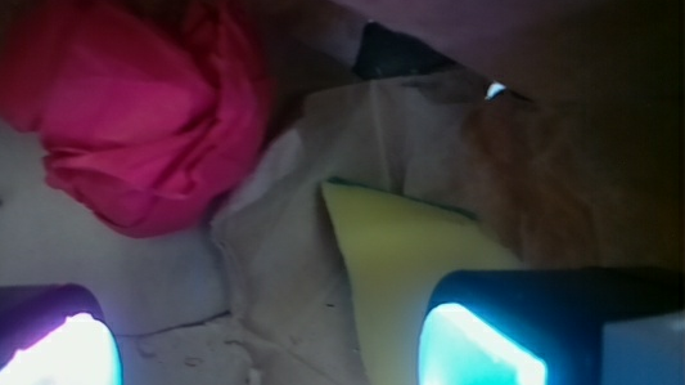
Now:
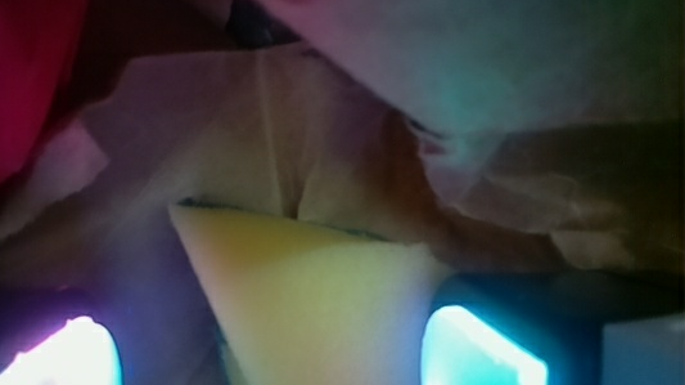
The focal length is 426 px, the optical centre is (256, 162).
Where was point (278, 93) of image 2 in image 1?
[387, 109]
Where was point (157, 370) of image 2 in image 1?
[311, 285]
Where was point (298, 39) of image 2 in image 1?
[401, 73]
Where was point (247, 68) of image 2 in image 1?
[366, 94]
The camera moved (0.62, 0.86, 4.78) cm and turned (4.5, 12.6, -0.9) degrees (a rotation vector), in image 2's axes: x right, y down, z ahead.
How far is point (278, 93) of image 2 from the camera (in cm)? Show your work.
Same point in image 1: (387, 109)
Lens distortion: small
Corrected for the turn = (387, 109) rotated by (-4.5, -12.6, 0.9) degrees = (289, 146)
Disparity in y = 146 - 93 = 53 px
Pixels from centre = 146 - 162 = -16 px
Depth = (focal length * move down - pixels from centre * move ahead) / disparity = (426 * 0.86 - (-16) * 4.78) / 53 = (366.36 - (-76.48)) / 53 = 442.84 / 53 = 8.4 cm
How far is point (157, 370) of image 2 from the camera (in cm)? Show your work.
Same point in image 1: (311, 285)
Lens distortion: small
Corrected for the turn = (311, 285) rotated by (-4.5, -12.6, 0.9) degrees = (215, 322)
Disparity in x = 215 - 157 = 58 px
Pixels from centre = 215 - 256 = -41 px
Depth = (focal length * move right - pixels from centre * move ahead) / disparity = (426 * 0.62 - (-41) * 4.78) / 58 = (264.12 - (-195.98)) / 58 = 460.1 / 58 = 7.9 cm
